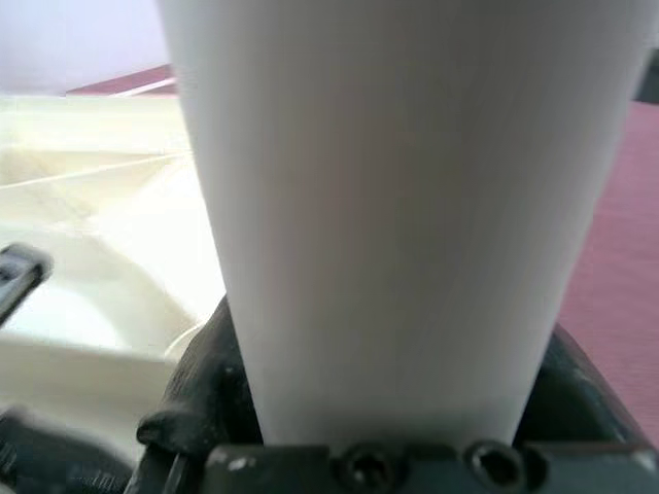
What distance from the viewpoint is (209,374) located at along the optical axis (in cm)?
6.3

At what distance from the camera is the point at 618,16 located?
4.4 cm

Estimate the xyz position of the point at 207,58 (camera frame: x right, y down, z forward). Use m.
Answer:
(-0.015, -0.022, 0.051)

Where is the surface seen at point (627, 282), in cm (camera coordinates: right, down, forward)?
(13.7, 2.1, 19.4)

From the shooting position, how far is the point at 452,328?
2.48 inches

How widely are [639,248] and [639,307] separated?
40mm

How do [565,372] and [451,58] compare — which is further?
[565,372]

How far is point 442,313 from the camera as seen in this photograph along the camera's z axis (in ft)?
0.201

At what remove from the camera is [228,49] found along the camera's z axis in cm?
4.9

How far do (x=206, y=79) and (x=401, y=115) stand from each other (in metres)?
0.025

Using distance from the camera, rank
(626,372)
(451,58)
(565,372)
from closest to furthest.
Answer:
(451,58), (565,372), (626,372)

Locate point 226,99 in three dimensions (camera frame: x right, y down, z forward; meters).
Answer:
(-0.013, -0.017, 0.052)

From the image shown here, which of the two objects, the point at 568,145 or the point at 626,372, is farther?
the point at 626,372

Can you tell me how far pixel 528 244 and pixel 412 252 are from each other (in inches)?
0.66

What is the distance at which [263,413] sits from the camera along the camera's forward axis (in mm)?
65

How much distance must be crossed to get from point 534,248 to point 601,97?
0.81 inches

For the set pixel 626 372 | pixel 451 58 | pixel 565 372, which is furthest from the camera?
pixel 626 372

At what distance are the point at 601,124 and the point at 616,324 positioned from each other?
162 millimetres

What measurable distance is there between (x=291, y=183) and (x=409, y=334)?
1.14 inches

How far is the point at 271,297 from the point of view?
0.066 m

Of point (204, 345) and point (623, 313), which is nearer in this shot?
point (204, 345)

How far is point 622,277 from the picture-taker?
19.6cm

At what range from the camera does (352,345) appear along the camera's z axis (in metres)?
0.065
